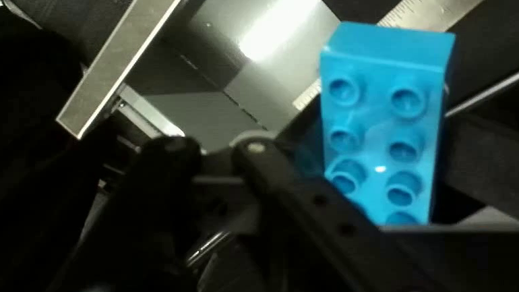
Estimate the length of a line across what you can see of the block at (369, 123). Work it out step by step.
Actual size ≈ 3.2 cm
Edge pixels: (320, 116), (439, 133)
Size in pixels = √((439 − 320)² + (133 − 116)²) = 120 px
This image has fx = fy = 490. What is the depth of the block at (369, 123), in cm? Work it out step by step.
Distance from the camera = focal length × actual size ÷ size in pixels = 490 × 3.2 ÷ 120 = 13.1 cm
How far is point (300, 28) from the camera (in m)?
0.296
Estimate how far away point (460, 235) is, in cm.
9.4
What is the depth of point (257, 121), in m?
0.338
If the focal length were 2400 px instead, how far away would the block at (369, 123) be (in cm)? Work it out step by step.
Distance from the camera = focal length × actual size ÷ size in pixels = 2400 × 3.2 ÷ 120 = 64.0 cm
